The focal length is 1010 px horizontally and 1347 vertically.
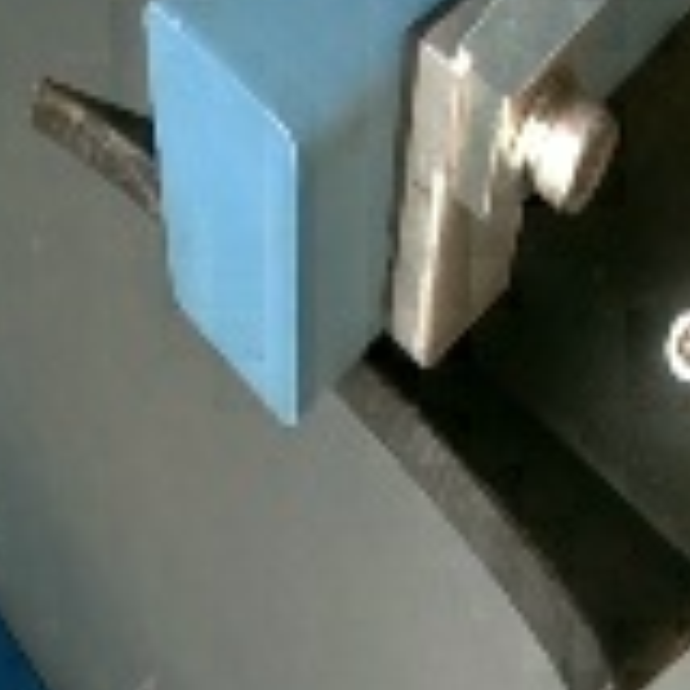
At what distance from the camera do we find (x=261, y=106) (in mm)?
114

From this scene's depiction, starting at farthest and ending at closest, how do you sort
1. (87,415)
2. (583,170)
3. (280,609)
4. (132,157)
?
(87,415) > (280,609) > (132,157) > (583,170)

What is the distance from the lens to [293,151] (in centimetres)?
11.3

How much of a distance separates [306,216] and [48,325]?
0.580 ft

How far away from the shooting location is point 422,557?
0.216 metres

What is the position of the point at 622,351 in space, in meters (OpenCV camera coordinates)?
(0.051, 0.001, 0.189)

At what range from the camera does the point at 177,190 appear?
0.134 metres

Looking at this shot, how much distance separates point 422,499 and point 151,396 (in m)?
0.079

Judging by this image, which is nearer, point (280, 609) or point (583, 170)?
point (583, 170)

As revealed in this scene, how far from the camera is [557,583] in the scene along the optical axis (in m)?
0.133

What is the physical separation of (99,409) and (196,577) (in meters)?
0.045

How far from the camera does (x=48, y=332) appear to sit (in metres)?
0.276

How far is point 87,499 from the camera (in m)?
0.267

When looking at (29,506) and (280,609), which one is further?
(29,506)

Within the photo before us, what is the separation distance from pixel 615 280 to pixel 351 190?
0.084 meters

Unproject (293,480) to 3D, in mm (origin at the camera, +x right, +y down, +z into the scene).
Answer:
(-12, 24, 234)

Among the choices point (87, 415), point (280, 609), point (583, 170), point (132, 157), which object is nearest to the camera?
point (583, 170)

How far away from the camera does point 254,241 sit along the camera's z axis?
12.5cm

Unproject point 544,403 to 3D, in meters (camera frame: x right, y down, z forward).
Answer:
(0.038, 0.009, 0.196)

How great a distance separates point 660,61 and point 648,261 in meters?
0.027

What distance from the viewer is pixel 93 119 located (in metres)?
0.176

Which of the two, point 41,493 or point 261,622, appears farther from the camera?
point 41,493

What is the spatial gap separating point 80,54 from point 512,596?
186mm
